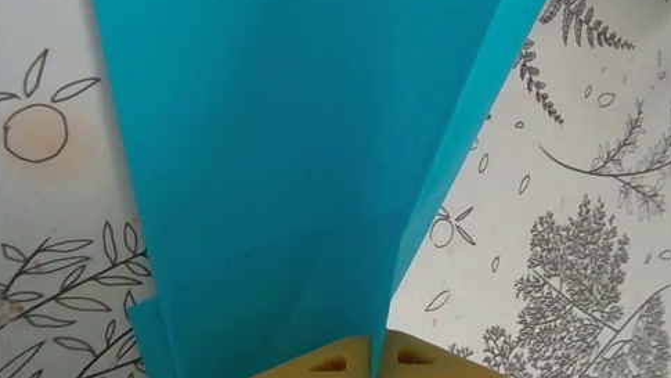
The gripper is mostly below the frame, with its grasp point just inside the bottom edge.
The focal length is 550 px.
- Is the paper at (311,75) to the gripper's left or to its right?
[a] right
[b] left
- [b]
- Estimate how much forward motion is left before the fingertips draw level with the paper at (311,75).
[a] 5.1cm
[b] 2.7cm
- [b]
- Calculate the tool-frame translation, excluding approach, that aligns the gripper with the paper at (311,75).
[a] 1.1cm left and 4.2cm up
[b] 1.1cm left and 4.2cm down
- [a]
